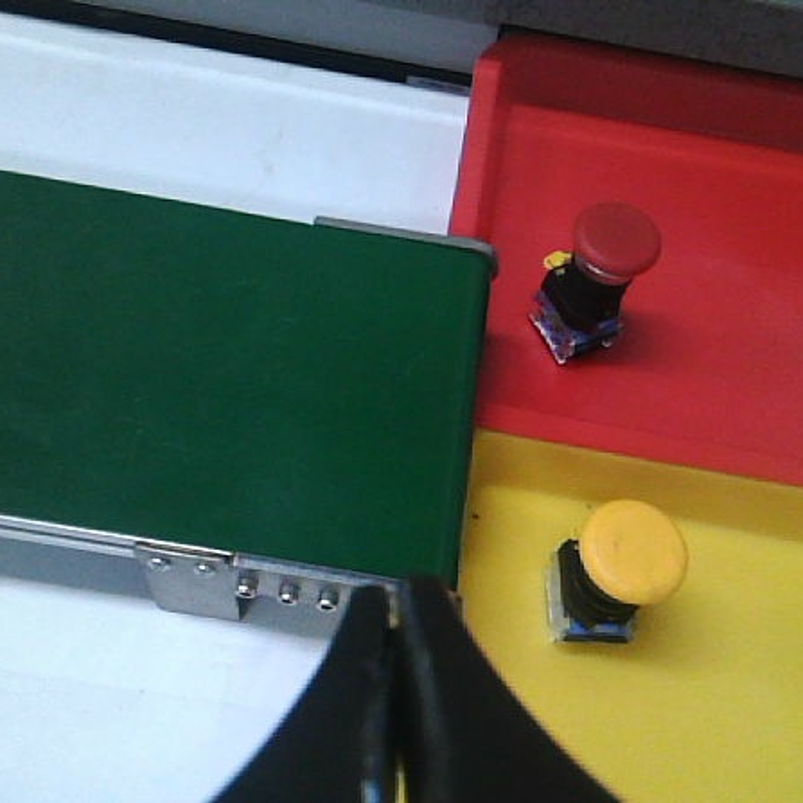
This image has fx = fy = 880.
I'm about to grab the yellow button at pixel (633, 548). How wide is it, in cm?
3.8 centimeters

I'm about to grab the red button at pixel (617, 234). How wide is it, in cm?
3.7 centimeters

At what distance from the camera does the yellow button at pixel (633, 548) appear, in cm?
31.1 centimeters

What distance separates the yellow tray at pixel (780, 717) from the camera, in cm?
35.6 centimeters

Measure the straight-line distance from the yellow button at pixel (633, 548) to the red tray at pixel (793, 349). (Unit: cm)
19.5 centimeters

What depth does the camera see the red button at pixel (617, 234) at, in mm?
373 millimeters

